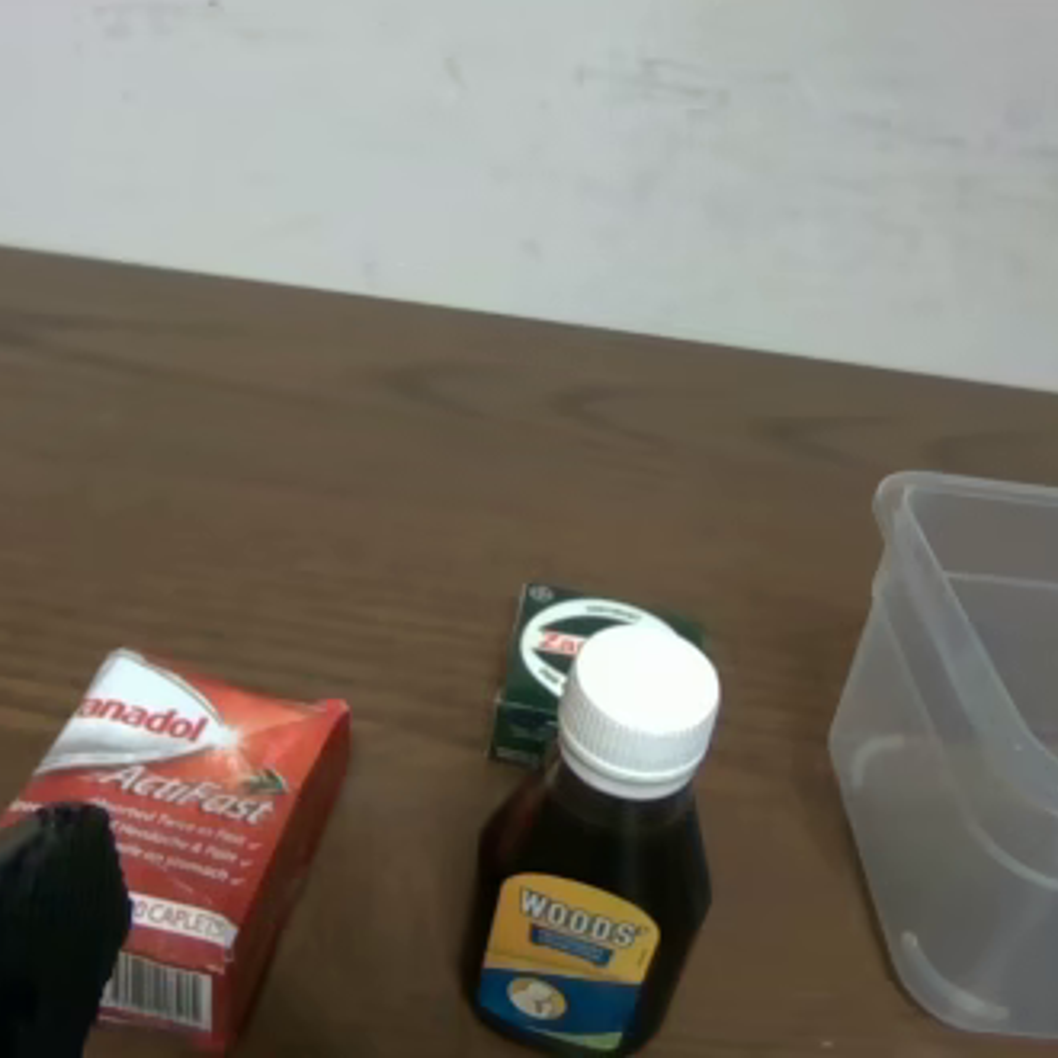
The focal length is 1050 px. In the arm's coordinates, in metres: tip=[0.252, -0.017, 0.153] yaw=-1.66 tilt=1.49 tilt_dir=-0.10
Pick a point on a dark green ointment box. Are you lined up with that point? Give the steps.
Dark green ointment box: at (565, 613)
Where the gripper would land if lowered straight down: below the image
Offset right in the image ≈ 0.017 m
Offset up in the image ≈ 0.208 m
Image right, in the arm's axes = (cos(yaw), sin(yaw)) = (cos(-1.66), sin(-1.66)) = (-0.089, -0.996)
Image up, in the arm's axes = (-sin(yaw), cos(yaw)) = (0.996, -0.089)
Move = offset right × image right + offset up × image up = 0.017 × (-0.089, -0.996) + 0.208 × (0.996, -0.089) = (0.206, -0.035) m
Target = tip + move = (0.252, -0.017) + (0.206, -0.035) = (0.458, -0.052) m
Distance to move = √(0.206² + (-0.035)²) = 0.209 m
Lined up (within 0.02 m)? 0.209 ≥ 0.02, so no
